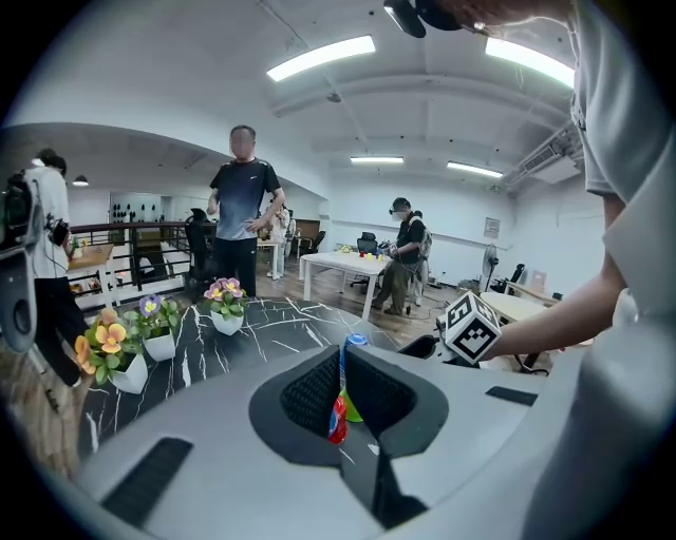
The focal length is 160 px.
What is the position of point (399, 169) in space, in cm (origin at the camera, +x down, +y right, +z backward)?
(-290.2, 175.4, -404.6)

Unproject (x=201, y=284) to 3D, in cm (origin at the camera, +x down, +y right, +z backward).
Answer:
(21.4, -189.1, -178.1)

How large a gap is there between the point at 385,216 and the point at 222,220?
13.724 feet

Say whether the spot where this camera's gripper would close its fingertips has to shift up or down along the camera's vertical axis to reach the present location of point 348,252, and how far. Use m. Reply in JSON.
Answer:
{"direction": "up", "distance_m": 0.291}

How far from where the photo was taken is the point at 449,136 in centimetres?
238.1

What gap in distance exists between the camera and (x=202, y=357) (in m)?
0.27

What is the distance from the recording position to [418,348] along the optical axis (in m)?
0.29

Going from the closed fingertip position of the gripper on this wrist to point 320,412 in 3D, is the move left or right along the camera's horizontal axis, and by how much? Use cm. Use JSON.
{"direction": "left", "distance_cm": 2.0}

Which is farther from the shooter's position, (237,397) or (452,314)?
(452,314)

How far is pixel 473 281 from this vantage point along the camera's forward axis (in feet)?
11.63

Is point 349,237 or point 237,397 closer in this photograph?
point 237,397

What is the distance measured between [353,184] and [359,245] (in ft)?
8.65

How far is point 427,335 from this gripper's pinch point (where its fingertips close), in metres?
0.26

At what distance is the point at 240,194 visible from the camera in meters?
1.03

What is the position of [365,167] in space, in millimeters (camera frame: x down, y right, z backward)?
(-3147, 819, -4413)

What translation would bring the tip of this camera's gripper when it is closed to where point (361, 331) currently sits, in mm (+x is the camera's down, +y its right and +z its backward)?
(157, 66, -397)

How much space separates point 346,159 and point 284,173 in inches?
82.05

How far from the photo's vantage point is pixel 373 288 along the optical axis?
148.7 cm

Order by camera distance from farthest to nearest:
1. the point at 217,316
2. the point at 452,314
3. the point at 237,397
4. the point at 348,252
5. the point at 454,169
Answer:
the point at 454,169
the point at 348,252
the point at 217,316
the point at 452,314
the point at 237,397

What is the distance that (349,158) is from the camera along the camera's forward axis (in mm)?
4169

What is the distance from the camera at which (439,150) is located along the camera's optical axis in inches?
114.11

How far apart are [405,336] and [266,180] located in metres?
2.11

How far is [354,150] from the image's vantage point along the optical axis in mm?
3732

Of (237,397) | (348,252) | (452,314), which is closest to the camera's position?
(237,397)

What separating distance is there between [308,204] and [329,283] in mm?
3107

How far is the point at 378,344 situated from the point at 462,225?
476.0 centimetres

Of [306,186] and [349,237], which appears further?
[349,237]
